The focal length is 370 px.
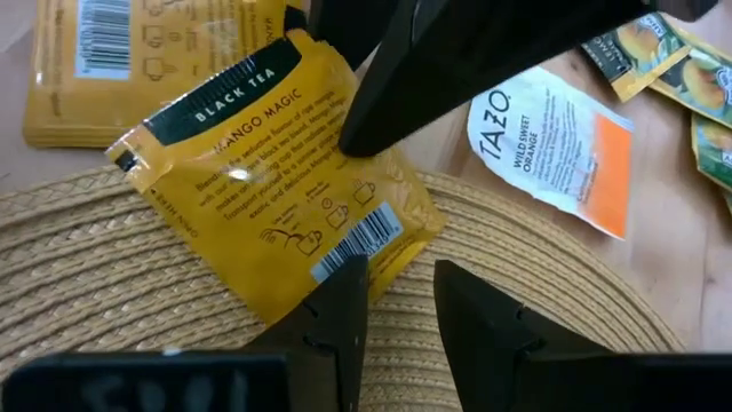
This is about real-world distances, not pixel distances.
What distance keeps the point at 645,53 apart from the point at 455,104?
0.149 m

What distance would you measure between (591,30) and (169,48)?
9.9 centimetres

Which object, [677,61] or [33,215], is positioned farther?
[677,61]

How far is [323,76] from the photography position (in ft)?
0.327

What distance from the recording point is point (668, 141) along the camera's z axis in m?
0.168

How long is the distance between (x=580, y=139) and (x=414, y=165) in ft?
0.244

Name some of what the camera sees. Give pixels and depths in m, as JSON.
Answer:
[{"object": "woven mat", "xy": [104, 287], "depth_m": 0.082}, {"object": "white-and-orange Tazo sachet", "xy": [561, 142], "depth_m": 0.140}, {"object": "yellow sachet", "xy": [276, 206], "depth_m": 0.089}]

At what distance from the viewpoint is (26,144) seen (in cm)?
8.4

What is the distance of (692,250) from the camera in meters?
0.156

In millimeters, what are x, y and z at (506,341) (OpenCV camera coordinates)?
(24, 23, 64)

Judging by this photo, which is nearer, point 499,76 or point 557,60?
point 499,76

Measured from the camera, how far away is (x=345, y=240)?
0.095 m

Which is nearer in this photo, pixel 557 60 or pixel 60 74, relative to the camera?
pixel 60 74

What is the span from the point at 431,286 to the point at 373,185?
0.035m

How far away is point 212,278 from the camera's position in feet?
0.289

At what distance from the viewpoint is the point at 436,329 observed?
106 mm

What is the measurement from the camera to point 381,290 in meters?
0.098

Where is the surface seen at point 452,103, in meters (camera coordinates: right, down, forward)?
(0.020, -0.025, 0.088)
